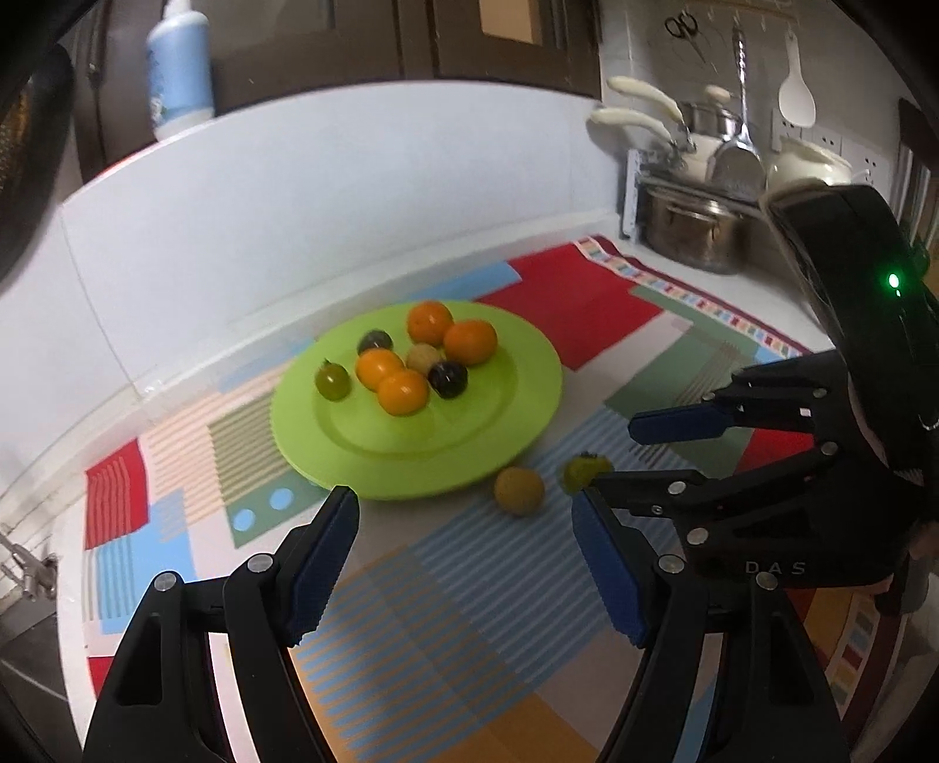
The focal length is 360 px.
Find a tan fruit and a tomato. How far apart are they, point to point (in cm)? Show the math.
Tan fruit: pixel (518, 490), depth ≈ 17.9 cm
Tomato: pixel (583, 471), depth ≈ 18.3 cm
Difference across the image ≈ 3.7 cm
Depth difference = 18.3 − 17.9 = 0.4 cm
Distance = √(difference across the image² + depth difference²) = √(3.7² + 0.4²) = 3.7 cm
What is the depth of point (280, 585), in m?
0.066
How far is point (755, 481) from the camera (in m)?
0.084
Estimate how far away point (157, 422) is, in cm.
24.3
